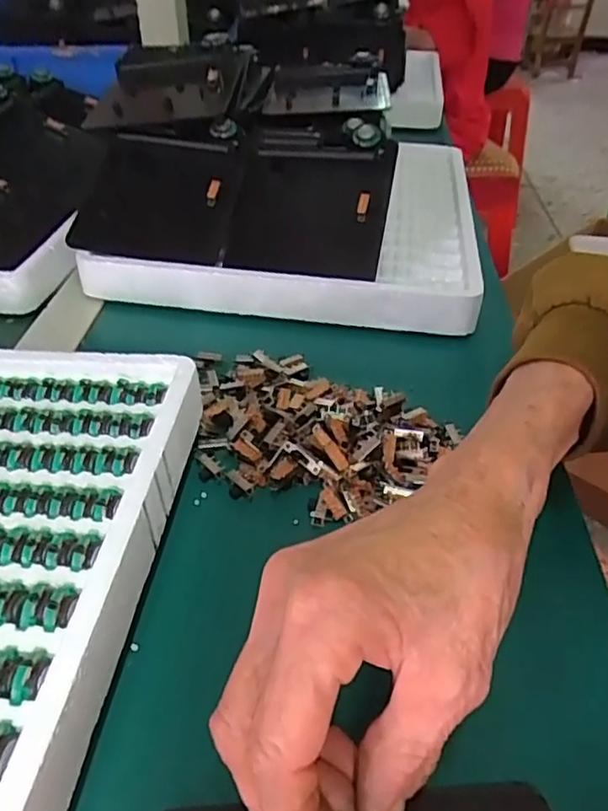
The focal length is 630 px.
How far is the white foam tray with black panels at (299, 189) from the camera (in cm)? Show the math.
Opposite edges: (68, 236), (483, 278)
Real size ≈ 34.3 cm
Size in pixels = √((483 − 68)² + (278 − 236)²) = 417 px
Distance from the camera = focal length × real size / size in pixels = 630 × 34.3 / 417 = 51.8 cm
